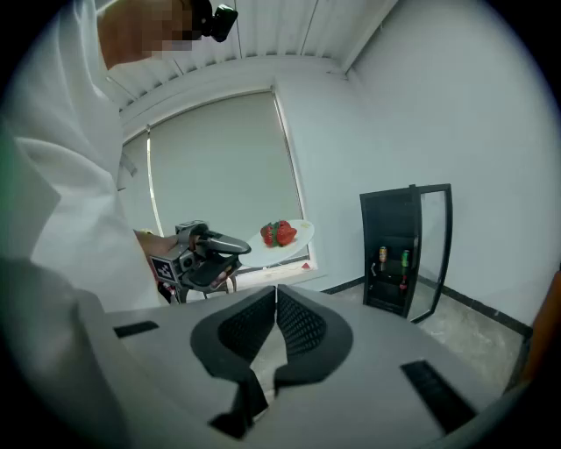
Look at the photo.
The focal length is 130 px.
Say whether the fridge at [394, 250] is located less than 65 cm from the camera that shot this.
no
